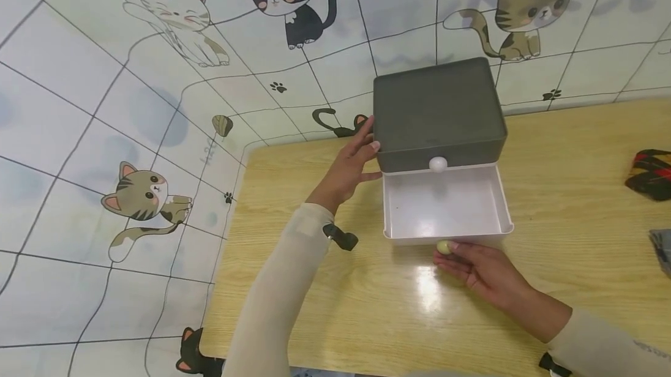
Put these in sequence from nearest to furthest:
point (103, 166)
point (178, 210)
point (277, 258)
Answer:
point (277, 258), point (103, 166), point (178, 210)

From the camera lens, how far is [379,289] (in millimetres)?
557

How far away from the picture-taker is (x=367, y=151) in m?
0.47

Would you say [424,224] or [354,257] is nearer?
[424,224]

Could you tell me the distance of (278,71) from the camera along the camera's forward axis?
23.11 inches

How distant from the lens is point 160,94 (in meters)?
0.57

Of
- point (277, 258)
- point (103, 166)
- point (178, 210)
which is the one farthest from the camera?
point (178, 210)

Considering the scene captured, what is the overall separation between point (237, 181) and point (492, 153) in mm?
622

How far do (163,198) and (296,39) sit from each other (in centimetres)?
41.3

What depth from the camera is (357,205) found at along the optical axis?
67.5cm

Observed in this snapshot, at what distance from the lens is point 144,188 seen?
0.53 metres

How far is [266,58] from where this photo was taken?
55.8 centimetres

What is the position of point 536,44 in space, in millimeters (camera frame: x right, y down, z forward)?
(366, -291, 536)

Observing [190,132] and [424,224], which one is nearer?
[424,224]

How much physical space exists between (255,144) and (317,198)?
1.498 feet

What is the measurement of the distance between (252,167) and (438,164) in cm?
54.6

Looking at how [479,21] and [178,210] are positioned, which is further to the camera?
[178,210]

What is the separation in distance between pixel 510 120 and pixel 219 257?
2.515 feet

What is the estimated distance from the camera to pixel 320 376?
108.1 cm

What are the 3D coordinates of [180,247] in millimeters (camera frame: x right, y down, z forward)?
(-320, 136, 599)

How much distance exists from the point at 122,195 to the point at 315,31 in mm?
454

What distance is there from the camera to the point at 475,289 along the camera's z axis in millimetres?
445

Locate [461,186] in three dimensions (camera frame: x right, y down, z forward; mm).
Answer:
(234, -3, 535)
